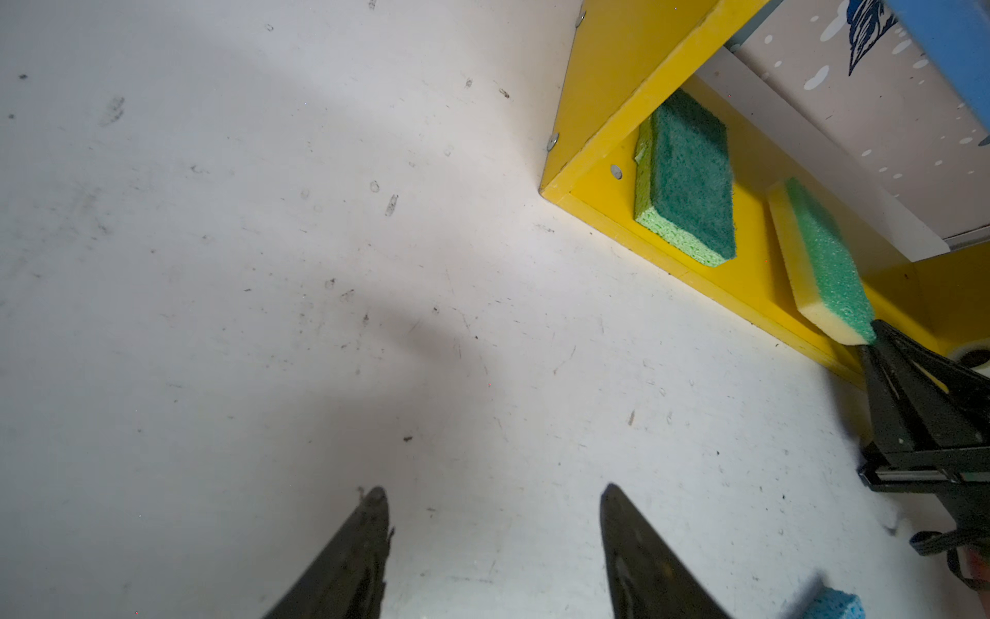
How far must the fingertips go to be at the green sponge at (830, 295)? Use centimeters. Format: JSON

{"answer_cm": 27}

